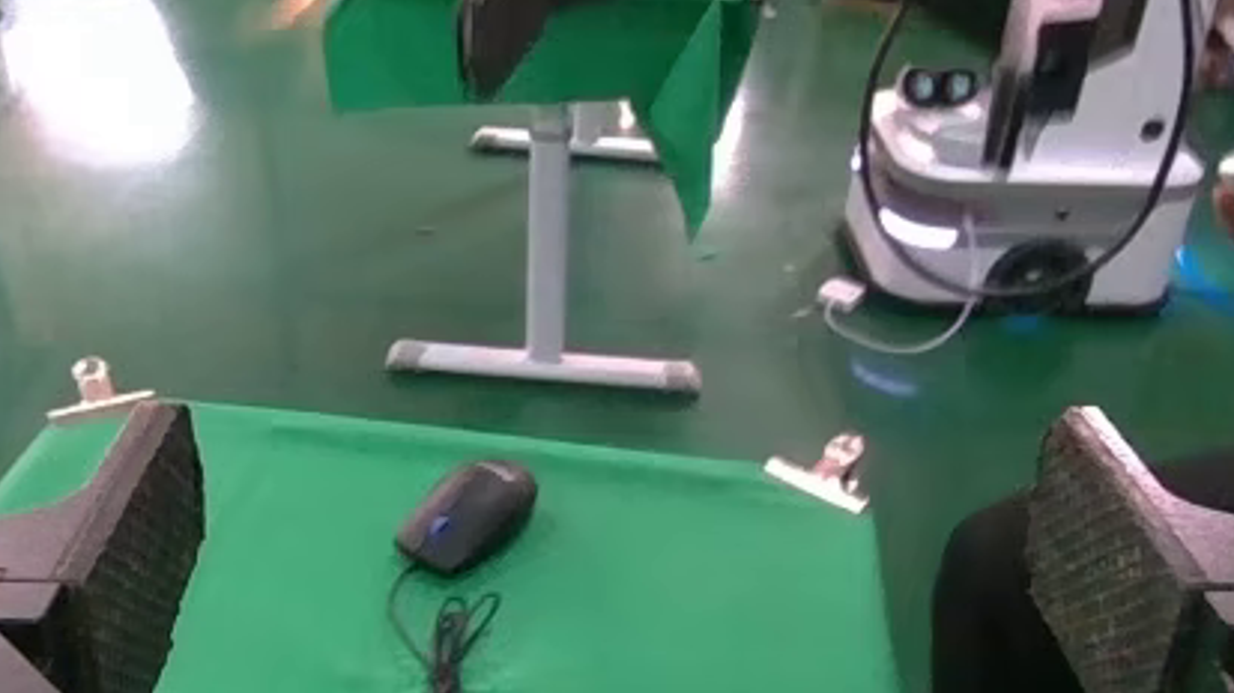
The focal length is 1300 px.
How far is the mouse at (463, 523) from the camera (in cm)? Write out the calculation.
Real span ≈ 8.8 cm
Edges: (421, 565), (521, 466)
Span in pixels = √((521 - 421)² + (565 - 466)²) = 141 px
Depth = focal length × real span / span in pixels = 1300 × 8.8 / 141 = 81.1 cm
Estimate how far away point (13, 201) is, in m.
2.375
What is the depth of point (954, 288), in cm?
210.7
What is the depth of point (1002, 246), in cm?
212.0
